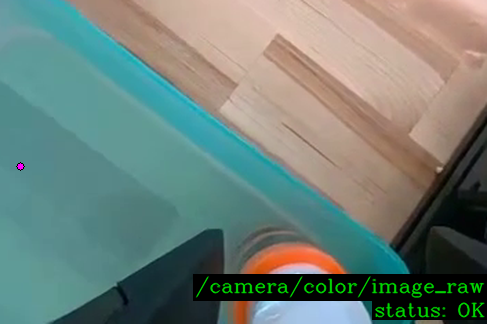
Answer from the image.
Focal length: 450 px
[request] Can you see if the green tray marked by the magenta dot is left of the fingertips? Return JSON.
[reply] {"value": true}
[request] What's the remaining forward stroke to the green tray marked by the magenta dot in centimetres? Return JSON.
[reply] {"value_cm": 7.5}
